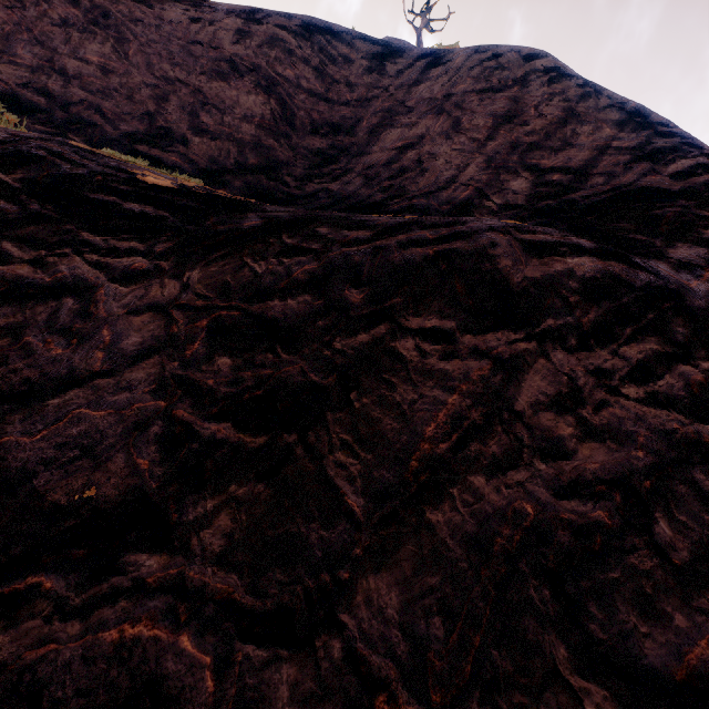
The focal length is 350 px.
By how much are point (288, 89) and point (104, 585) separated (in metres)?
9.70

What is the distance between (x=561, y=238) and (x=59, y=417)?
158 inches

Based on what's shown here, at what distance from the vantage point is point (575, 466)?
2014mm

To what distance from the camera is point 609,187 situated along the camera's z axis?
203 inches

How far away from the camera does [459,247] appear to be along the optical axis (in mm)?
3082

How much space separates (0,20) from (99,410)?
30.7ft

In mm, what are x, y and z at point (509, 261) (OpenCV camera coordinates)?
(1264, -756, 2898)

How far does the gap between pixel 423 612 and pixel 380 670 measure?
0.93 ft

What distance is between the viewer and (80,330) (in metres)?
2.50

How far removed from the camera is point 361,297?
114 inches

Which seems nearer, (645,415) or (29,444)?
(29,444)

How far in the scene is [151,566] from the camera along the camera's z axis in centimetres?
162

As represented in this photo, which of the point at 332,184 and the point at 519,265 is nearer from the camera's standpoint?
the point at 519,265

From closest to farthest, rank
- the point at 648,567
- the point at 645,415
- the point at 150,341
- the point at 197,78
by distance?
the point at 648,567 → the point at 645,415 → the point at 150,341 → the point at 197,78

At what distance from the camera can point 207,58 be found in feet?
25.6

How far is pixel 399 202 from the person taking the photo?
592cm

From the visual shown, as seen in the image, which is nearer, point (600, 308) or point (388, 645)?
point (388, 645)

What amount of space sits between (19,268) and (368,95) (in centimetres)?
854

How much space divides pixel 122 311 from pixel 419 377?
7.42 feet

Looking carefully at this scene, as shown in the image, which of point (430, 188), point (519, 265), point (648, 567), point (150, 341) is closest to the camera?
point (648, 567)

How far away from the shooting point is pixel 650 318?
2.60 meters

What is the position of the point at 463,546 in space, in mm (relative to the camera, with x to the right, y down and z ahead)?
(542, 954, 1760)

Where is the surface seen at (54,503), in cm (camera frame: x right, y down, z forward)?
(-146, 73, 173)
